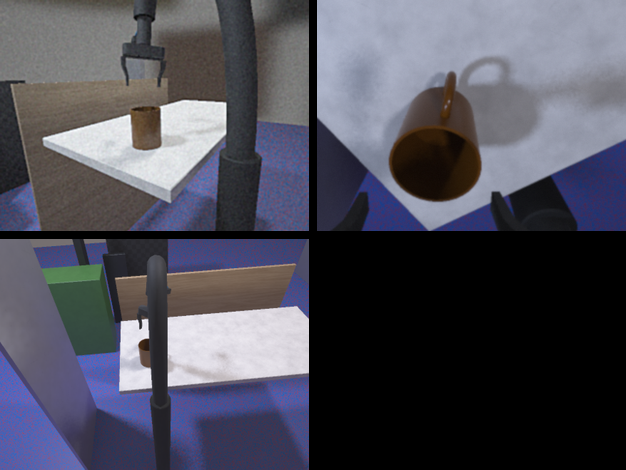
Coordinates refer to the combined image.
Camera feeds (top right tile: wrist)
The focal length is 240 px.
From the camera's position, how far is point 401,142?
279mm

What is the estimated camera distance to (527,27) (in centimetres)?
29.5

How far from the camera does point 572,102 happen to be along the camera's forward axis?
1.119ft

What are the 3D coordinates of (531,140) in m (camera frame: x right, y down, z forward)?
(0.082, 0.035, 0.362)

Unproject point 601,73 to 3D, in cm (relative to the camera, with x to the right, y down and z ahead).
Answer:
(15.7, -5.3, 32.6)

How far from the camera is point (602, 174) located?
159.0cm

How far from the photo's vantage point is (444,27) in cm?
28.7

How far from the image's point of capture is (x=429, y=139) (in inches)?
13.65

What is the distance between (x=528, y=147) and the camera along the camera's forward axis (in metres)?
0.367

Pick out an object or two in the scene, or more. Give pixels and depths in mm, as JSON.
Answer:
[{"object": "mug", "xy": [437, 151], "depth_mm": 338}]

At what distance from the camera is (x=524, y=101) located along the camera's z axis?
33.6 cm
